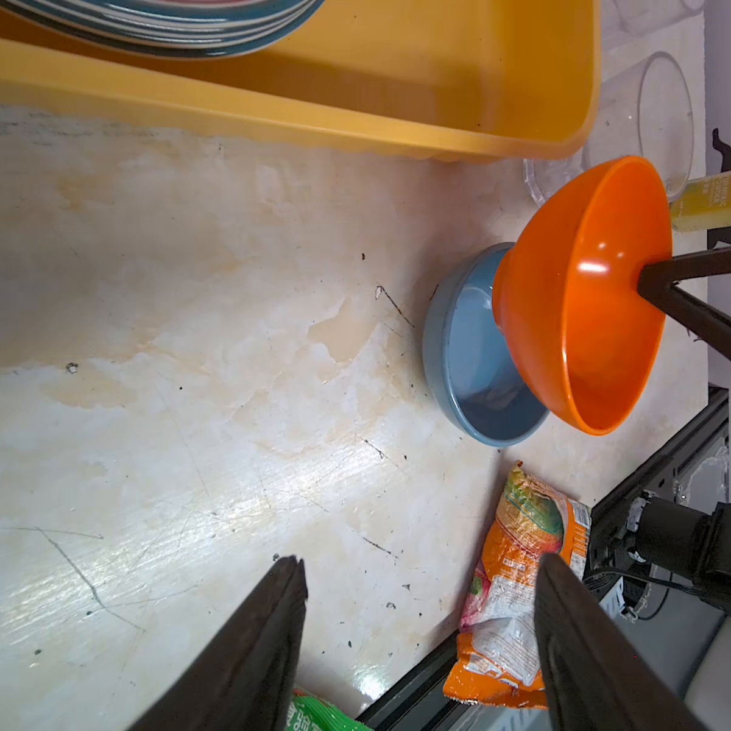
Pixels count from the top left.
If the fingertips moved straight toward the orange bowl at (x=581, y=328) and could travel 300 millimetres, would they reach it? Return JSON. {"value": true}
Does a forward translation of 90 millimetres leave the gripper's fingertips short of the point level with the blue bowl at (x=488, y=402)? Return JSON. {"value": true}
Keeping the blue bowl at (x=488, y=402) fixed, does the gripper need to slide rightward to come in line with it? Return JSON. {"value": true}
